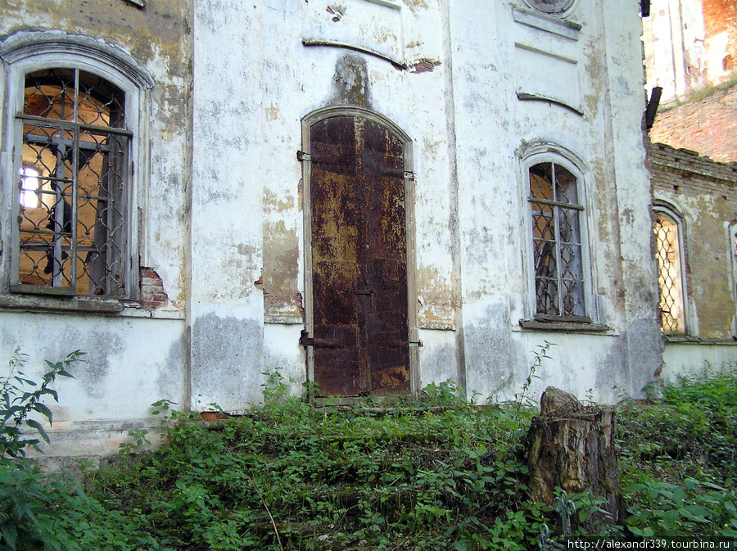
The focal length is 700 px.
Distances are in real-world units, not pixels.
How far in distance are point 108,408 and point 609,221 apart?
22.4 feet

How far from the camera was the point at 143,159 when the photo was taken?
647 centimetres

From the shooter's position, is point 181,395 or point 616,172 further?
point 616,172

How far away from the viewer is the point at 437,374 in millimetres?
7754

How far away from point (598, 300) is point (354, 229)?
371 centimetres

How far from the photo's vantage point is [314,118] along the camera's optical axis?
7.49 meters

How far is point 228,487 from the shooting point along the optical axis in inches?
196

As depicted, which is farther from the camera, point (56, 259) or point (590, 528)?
point (56, 259)

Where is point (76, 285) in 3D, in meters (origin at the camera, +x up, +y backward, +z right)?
(-0.09, -6.21, -2.59)

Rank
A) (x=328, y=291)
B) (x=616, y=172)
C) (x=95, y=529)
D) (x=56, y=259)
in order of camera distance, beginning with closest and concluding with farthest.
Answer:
(x=95, y=529)
(x=56, y=259)
(x=328, y=291)
(x=616, y=172)

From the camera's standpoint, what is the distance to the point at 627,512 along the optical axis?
4410mm

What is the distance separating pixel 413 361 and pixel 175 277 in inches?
107

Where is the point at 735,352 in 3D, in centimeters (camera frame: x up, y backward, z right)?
(-128, -1166, 612)

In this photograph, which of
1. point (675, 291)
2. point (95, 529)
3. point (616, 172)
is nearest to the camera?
point (95, 529)

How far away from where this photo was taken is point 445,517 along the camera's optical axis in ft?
14.8

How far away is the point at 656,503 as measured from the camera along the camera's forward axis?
14.9ft

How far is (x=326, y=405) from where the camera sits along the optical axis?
22.6 feet

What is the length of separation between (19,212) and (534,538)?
4.76m

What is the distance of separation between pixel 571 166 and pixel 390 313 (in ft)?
11.8

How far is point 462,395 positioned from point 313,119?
3.35m

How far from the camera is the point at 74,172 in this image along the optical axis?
242 inches

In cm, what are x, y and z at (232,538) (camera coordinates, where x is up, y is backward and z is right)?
(-161, -429, -83)
